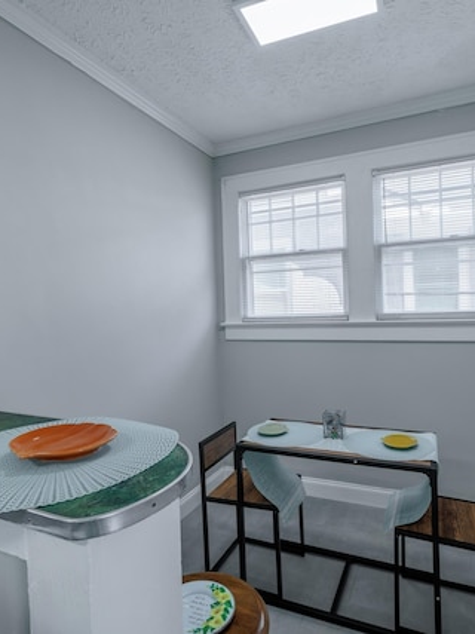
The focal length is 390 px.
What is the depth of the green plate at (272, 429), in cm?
209.8
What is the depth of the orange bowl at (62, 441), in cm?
69.8
